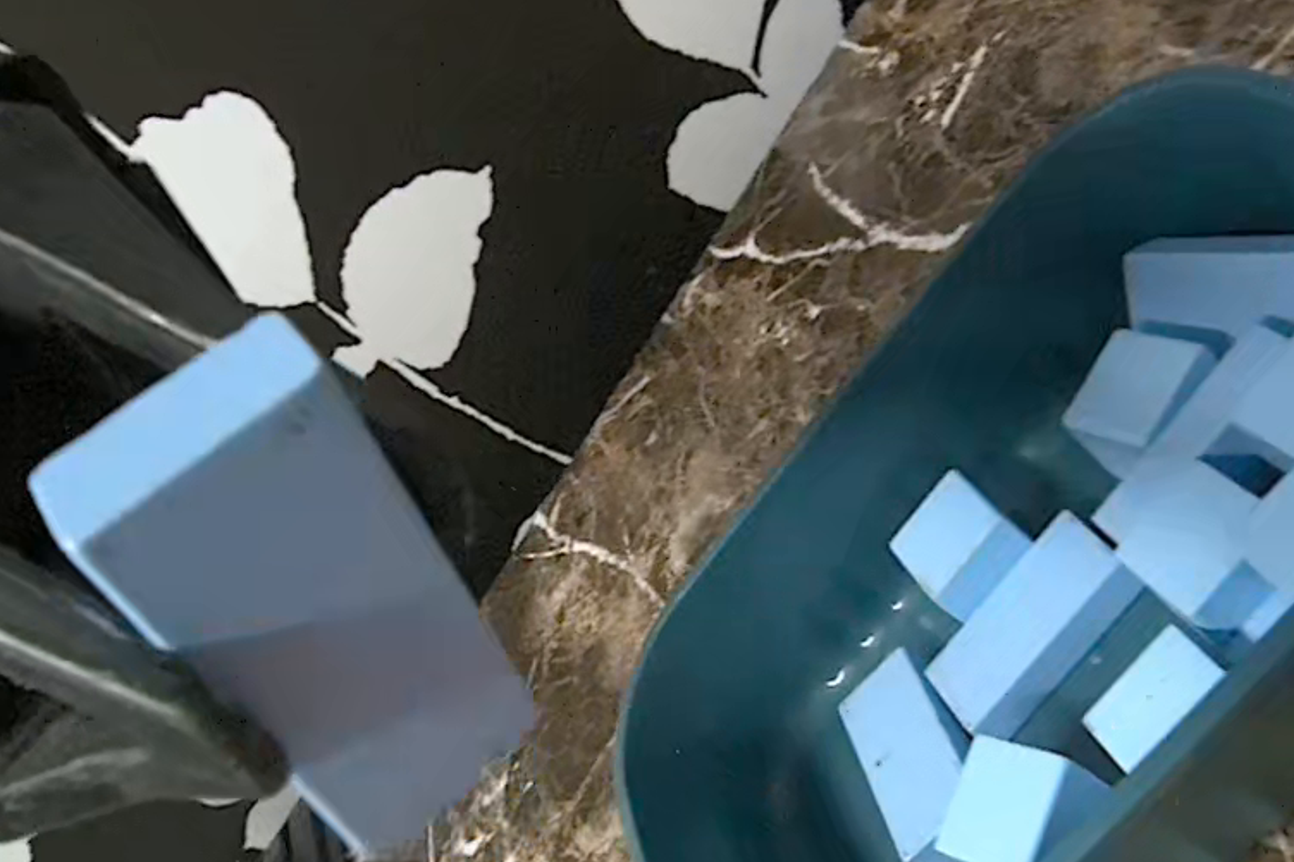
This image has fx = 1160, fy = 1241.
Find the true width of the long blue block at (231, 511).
I'd say 2.7 centimeters.
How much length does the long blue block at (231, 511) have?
About 5.6 centimeters.
